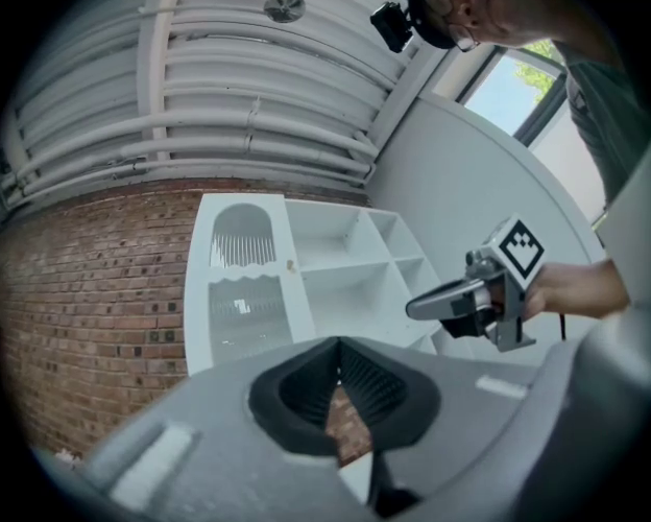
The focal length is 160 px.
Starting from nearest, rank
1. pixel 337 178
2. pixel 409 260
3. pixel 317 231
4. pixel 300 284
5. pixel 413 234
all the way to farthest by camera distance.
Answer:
pixel 300 284
pixel 409 260
pixel 317 231
pixel 413 234
pixel 337 178

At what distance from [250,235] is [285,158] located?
2.933ft

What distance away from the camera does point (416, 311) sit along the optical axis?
191 mm

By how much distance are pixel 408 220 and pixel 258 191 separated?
117.1 cm

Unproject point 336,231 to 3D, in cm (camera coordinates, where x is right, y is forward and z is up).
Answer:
(6.2, 87.4, 16.8)

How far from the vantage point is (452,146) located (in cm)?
74.9

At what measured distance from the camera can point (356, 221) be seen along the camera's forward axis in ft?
2.69

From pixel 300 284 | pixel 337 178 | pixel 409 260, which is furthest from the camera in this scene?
pixel 337 178

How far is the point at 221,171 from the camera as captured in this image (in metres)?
0.95

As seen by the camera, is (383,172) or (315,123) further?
(383,172)

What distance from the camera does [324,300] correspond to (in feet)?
2.31

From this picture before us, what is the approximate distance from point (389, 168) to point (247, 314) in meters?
1.52

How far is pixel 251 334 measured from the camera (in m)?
0.34

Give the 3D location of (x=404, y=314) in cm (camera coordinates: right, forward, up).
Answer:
(32.2, 58.6, -22.2)

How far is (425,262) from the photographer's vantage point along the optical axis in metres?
0.78

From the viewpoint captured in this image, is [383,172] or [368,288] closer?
[368,288]

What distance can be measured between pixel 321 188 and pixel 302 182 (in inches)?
7.17

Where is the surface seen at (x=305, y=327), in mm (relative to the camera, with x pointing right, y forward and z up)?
(-51, 373, -165)

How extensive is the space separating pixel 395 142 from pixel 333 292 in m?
1.40

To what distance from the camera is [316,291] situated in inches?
26.92

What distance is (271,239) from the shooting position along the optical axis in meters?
0.48

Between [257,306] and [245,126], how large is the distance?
1.05 meters

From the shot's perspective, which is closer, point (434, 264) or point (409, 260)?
point (409, 260)
